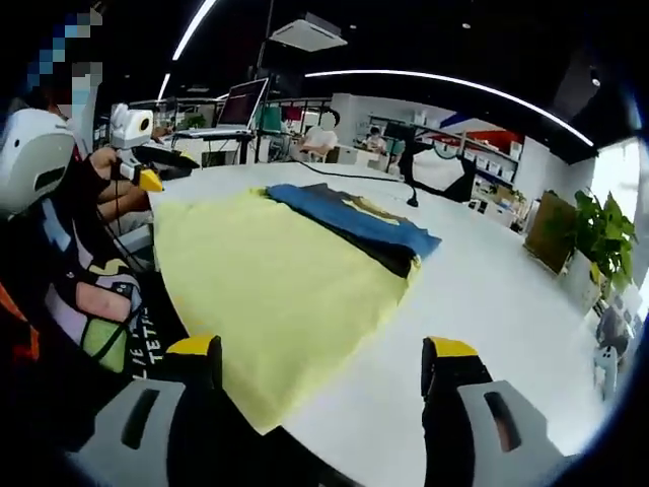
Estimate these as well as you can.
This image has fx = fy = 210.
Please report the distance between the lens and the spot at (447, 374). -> 61 mm
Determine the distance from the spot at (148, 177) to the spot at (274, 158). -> 2389 mm
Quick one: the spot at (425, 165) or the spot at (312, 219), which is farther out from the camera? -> the spot at (425, 165)
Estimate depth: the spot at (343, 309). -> 183 mm
